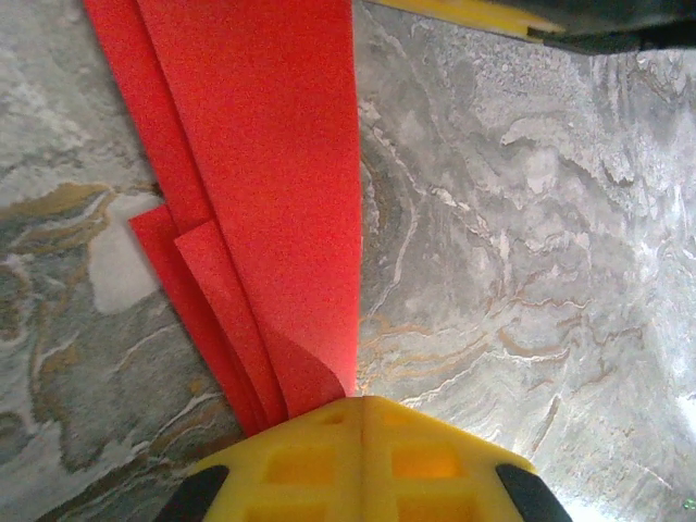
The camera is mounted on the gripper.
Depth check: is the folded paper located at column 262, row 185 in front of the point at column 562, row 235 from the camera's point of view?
yes

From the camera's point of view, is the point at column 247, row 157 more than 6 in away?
no

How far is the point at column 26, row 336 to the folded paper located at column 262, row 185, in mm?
approximately 42 mm

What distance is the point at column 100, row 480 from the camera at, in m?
approximately 0.065 m

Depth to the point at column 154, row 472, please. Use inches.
approximately 2.8 in

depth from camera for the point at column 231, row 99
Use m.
approximately 0.071 m

